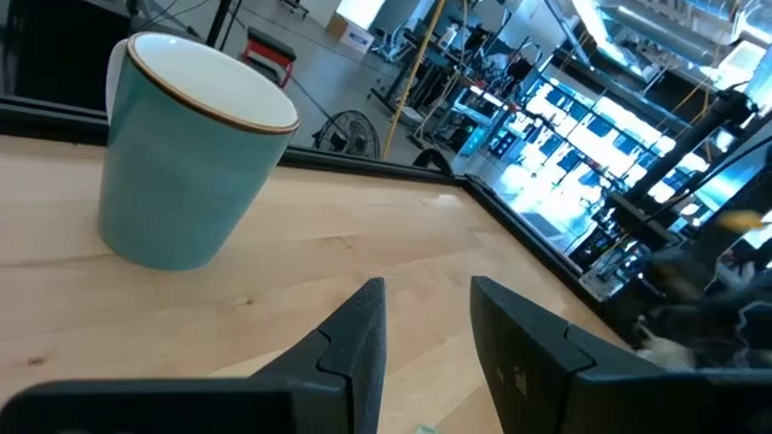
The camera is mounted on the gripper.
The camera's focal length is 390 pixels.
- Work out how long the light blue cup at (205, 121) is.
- approx. 0.142 m
